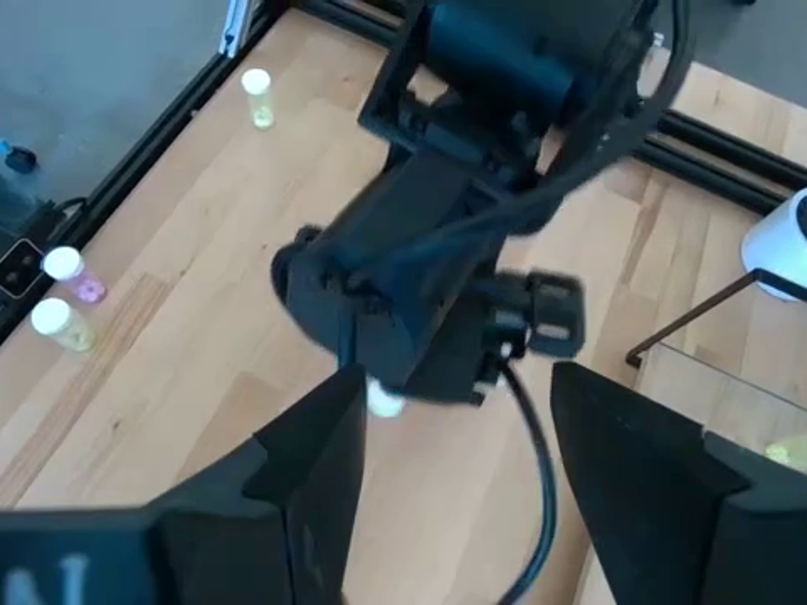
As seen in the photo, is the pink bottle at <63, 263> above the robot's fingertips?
yes
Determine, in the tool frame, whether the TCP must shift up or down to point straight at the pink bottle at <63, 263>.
down
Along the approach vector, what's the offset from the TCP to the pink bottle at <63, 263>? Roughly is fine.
32 cm
